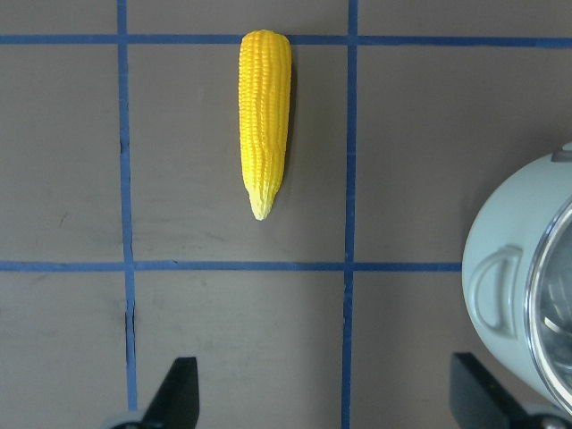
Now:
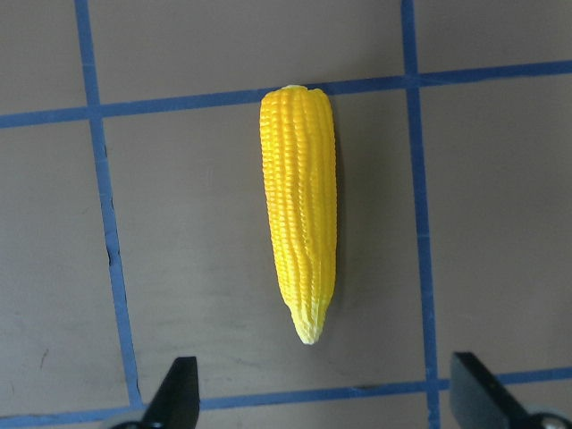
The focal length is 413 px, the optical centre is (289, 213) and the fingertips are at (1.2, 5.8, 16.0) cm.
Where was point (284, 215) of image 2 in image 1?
[249, 118]
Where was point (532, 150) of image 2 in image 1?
[434, 99]
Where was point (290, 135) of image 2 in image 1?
[259, 61]
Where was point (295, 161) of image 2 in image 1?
[260, 80]
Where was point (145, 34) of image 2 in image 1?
out of view
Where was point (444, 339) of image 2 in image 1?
[360, 232]
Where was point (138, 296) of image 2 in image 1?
[139, 178]
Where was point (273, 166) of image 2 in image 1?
[245, 83]
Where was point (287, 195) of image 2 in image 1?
[253, 104]
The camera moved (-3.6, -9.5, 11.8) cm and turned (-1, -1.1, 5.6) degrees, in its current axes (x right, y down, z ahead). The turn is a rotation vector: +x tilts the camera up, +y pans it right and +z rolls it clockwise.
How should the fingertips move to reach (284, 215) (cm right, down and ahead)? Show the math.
Same point in image 1: (249, 118)
Lens distortion: small
With the camera's turn undone = (249, 118) rotated by (1, 1.1, -5.6) degrees = (247, 115)
Disparity in y = 115 − 215 = -100 px
Pixels from centre = 115 − 213 = -98 px
Depth = (focal length × move down − pixels from centre × move ahead) ÷ disparity = (413 × (-9.5) − (-98) × 11.8) ÷ (-100) = (-3923.5 − (-1156.4)) ÷ (-100) = -2767.1 ÷ (-100) = 27.7 cm
Right of the camera = (x − centre x) × depth ÷ focal length = (284 − 289) × 27.7 ÷ 413 = -0.3 cm
Down from the camera = (y − centre y) × depth ÷ focal length = (215 − 213) × 27.7 ÷ 413 = 0.1 cm
Offset = (right, down, depth) − fingertips = (-0.3, 0.1, 27.7) − (1.2, 5.8, 16.0) = (-1.5, -5.7, 11.7) cm
Between the fingers? no
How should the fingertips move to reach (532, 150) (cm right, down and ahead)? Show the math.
Same point in image 1: (434, 99)
Lens distortion: small
With the camera's turn undone = (434, 99) rotated by (1, 1.1, -5.6) degrees = (431, 76)
Disparity in x = 431 − 532 = -101 px
Pixels from centre = 431 − 289 = 142 px
Depth = (focal length × move right − pixels from centre × move ahead) ÷ disparity = (413 × (-3.6) − 142 × 11.8) ÷ (-101) = (-1486.8 − 1675.6) ÷ (-101) = -3162.4 ÷ (-101) = 31.3 cm
Right of the camera = (x − centre x) × depth ÷ focal length = (532 − 289) × 31.3 ÷ 413 = 18.4 cm
Down from the camera = (y − centre y) × depth ÷ focal length = (150 − 213) × 31.3 ÷ 413 = -4.8 cm
Offset = (right, down, depth) − fingertips = (18.4, -4.8, 31.3) − (1.2, 5.8, 16.0) = (17.2, -10.6, 15.3) cm
Between the fingers? no
